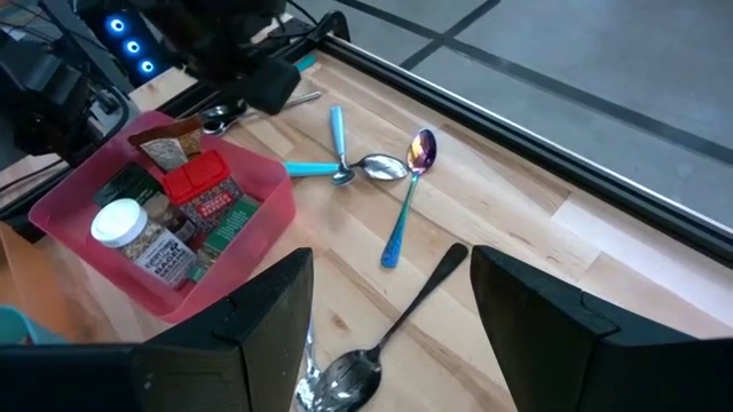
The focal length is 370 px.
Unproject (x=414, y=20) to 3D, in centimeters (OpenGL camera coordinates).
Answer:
(29.1, 106.3, -214.8)

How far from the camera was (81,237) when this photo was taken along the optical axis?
45.3cm

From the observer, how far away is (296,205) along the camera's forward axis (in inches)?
17.43

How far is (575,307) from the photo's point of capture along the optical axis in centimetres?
7.0

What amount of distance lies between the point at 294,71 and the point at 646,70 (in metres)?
1.891

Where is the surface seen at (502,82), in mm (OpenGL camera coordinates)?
(652, 569, -1751)

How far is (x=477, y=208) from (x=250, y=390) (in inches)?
14.48

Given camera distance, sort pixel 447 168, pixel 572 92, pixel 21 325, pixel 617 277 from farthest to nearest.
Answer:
pixel 572 92 → pixel 447 168 → pixel 617 277 → pixel 21 325

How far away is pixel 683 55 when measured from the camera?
1.673 metres

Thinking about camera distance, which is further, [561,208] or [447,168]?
[447,168]

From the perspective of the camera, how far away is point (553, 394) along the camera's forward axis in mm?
74

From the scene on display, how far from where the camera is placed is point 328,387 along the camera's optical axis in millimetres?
307

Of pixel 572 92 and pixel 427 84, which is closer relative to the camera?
pixel 427 84

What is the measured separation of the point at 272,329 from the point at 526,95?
6.061ft

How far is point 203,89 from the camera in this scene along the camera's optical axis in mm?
575

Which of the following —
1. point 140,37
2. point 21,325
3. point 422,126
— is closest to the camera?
point 21,325

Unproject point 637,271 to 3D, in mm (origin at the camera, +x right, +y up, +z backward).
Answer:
(252, -63, -340)

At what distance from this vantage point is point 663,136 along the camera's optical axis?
1450 millimetres

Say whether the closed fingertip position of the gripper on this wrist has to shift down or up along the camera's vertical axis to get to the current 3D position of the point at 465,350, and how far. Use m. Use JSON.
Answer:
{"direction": "down", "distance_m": 0.110}

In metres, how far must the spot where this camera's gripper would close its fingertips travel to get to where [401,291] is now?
0.266

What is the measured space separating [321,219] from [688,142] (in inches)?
64.99

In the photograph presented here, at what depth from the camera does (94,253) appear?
432 mm

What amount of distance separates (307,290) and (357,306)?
0.276 meters

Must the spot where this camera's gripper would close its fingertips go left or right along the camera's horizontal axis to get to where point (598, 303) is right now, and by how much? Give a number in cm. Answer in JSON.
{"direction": "right", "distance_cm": 3.5}

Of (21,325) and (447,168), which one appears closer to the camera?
(21,325)

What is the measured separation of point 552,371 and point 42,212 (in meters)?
0.527

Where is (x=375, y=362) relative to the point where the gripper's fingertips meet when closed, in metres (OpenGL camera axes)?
(-0.001, -0.121, -0.218)
